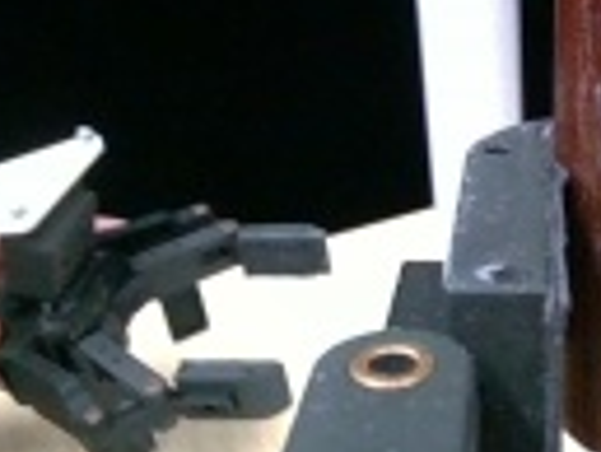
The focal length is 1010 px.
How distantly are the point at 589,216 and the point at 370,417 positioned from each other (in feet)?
0.111

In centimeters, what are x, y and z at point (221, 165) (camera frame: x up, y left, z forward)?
(6.8, 8.0, 115.4)

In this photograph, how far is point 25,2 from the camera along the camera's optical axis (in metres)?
1.015

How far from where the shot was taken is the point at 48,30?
1.035m

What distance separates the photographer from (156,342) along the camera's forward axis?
1.848 ft

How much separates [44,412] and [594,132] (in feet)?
1.219

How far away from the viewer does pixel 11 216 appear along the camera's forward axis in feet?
1.311

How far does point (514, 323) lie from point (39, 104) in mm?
1043

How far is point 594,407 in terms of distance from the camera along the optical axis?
100 millimetres

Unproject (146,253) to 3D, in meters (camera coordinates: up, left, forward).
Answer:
(-0.011, 0.062, 0.464)

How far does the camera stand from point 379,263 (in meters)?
0.596

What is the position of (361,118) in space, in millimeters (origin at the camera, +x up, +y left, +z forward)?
(122, -72, 1158)

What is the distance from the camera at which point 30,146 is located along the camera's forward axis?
110.2 centimetres

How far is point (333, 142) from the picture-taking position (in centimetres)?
116.8

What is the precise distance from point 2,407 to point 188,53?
587 millimetres

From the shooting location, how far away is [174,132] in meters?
1.121

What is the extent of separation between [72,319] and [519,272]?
37.1 centimetres

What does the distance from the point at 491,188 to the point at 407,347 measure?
0.88 inches
